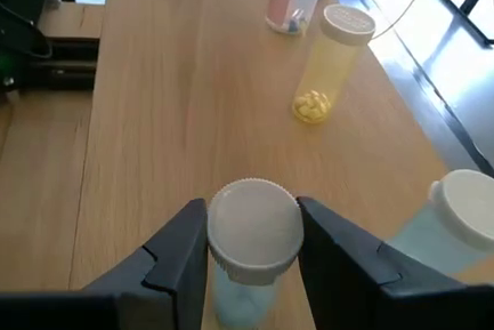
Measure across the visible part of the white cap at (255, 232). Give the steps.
True span ≈ 2.8 cm
Opposite edges: (255, 178), (255, 284)
Apparent span = 284 - 178 = 106 px
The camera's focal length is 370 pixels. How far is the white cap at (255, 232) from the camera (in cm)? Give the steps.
Distance = focal length * true span / apparent span = 370 * 2.8 / 106 = 9.8 cm
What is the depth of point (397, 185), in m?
0.19
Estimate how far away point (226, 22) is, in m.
0.27
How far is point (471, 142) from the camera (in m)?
1.70
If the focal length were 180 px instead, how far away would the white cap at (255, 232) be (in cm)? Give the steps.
Distance = focal length * true span / apparent span = 180 * 2.8 / 106 = 4.8 cm
